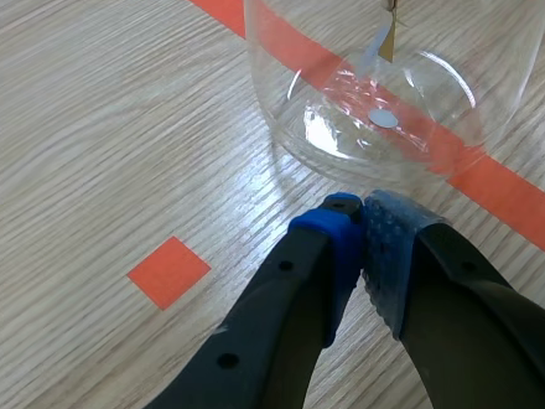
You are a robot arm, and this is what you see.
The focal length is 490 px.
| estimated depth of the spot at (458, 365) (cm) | 8.5 |
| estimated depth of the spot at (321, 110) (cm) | 19.2 |
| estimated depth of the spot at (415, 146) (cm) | 17.8 |
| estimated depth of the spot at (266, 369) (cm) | 6.6 |
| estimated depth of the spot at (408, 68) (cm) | 19.8 |
